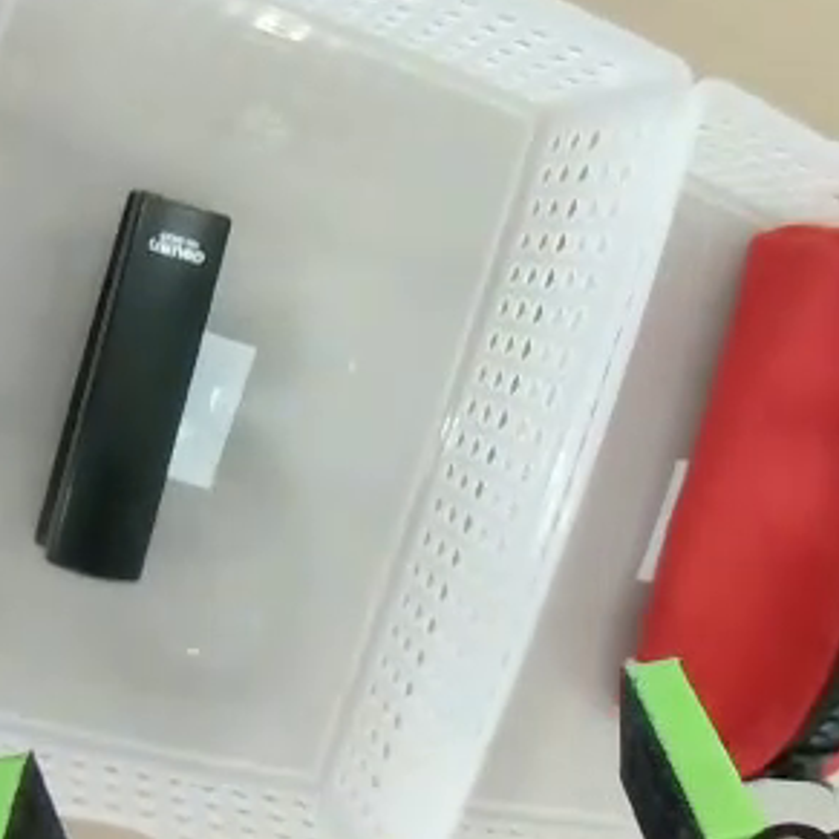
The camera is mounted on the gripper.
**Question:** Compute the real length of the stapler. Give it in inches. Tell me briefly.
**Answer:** Roughly 4.2 inches.

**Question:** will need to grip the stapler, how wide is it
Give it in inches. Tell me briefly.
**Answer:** 1.2 inches wide.

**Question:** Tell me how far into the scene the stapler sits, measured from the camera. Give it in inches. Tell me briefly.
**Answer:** Its depth is about 11.5 inches.

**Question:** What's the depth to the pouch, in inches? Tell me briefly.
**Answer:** I'd estimate 13.2 inches.

